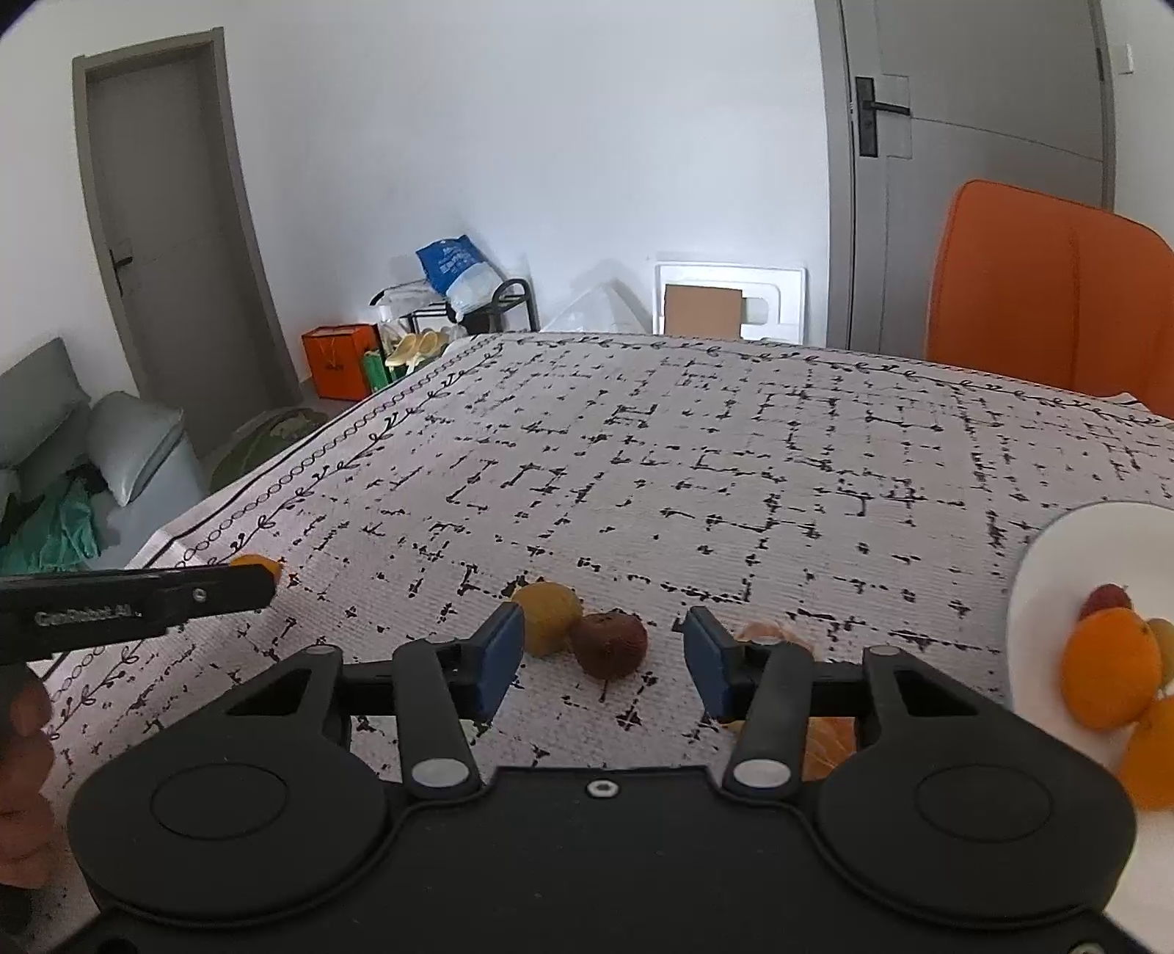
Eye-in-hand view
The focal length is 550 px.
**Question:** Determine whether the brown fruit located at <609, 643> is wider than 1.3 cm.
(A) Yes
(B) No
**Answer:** (A)

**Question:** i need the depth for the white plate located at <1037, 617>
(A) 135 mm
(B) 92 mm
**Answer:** (A)

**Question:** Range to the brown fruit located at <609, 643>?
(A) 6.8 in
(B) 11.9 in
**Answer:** (A)

